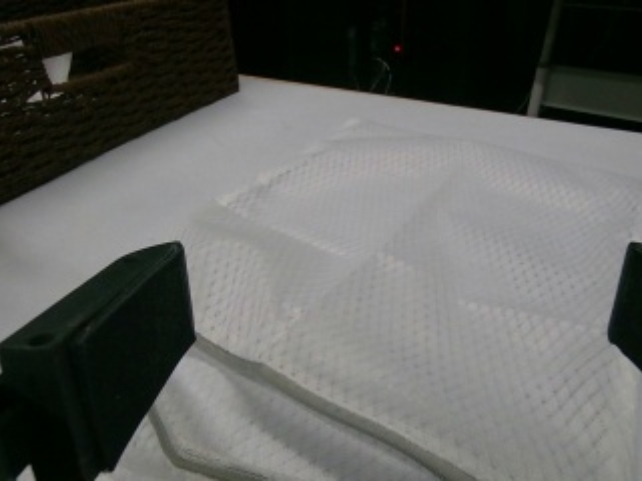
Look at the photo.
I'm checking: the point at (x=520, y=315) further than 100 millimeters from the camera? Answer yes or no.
yes
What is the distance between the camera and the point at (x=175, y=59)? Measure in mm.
472 millimeters
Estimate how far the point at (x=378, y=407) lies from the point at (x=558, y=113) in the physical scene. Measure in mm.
1641 millimeters
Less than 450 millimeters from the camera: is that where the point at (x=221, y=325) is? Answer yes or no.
yes
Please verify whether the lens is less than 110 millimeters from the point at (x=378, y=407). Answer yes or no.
no
